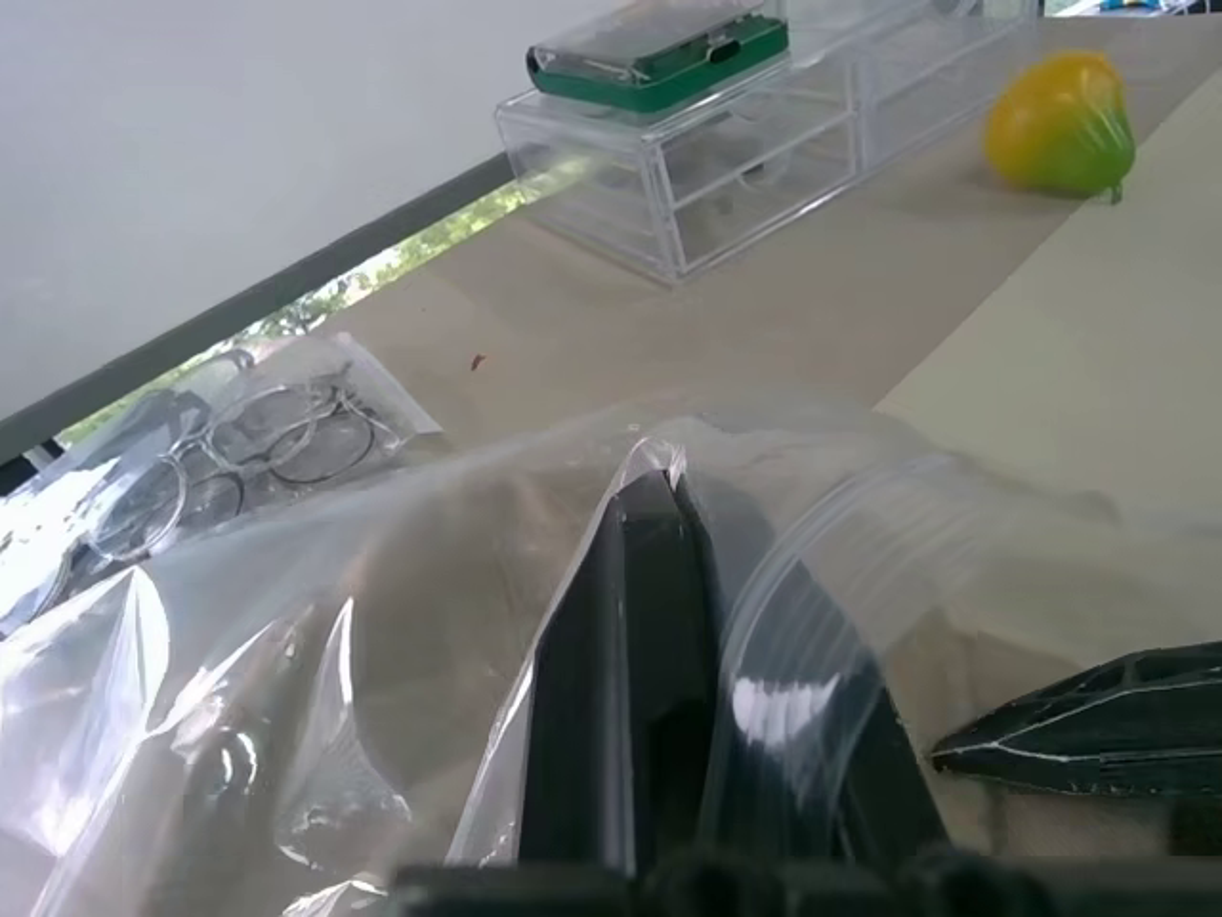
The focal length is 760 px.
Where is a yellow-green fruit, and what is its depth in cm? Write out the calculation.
Location: (1058, 134)
Opposite edges: (1053, 190), (1073, 52)
Apparent size = sqrt((1073 - 1053)^2 + (190 - 52)^2) = 139 px
Real size: about 6.8 cm
Distance = focal length * real size / apparent size = 760 * 6.8 / 139 = 37.2 cm
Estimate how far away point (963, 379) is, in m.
0.31
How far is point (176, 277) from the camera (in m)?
0.66
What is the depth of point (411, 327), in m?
0.48
